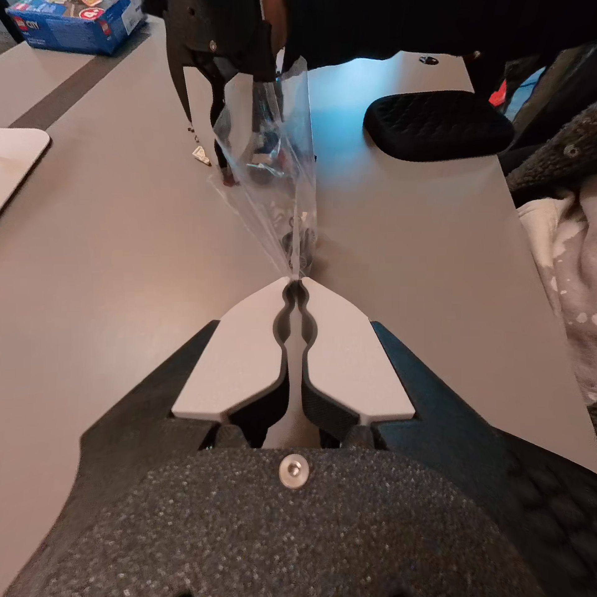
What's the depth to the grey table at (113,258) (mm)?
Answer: 225 millimeters
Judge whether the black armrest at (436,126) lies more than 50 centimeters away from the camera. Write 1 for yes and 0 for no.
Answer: 0
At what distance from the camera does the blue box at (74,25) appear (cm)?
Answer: 38.4 centimeters
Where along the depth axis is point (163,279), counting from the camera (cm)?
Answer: 21.6 centimeters
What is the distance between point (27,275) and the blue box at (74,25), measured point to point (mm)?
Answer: 448 millimeters
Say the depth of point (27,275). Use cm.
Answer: 21.3 centimeters
